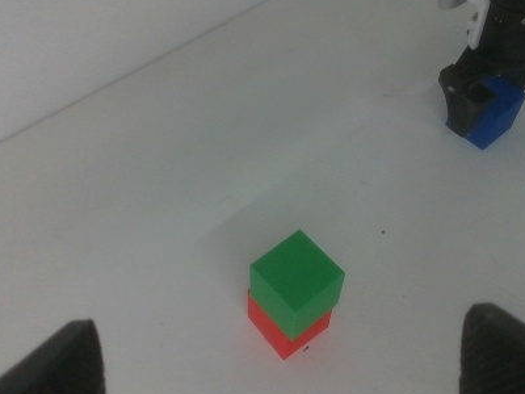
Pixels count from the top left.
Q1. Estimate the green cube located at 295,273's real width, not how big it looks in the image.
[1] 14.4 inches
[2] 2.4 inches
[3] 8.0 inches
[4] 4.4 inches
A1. [2] 2.4 inches

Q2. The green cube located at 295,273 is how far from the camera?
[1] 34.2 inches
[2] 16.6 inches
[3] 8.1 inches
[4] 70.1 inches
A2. [2] 16.6 inches

